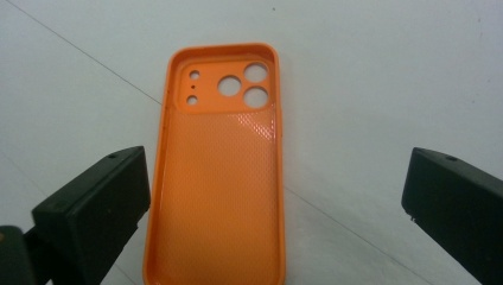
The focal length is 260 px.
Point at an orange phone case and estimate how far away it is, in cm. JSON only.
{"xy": [215, 234], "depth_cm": 14.7}
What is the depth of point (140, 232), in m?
0.151
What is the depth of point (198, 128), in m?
0.170
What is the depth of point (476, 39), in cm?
17.5
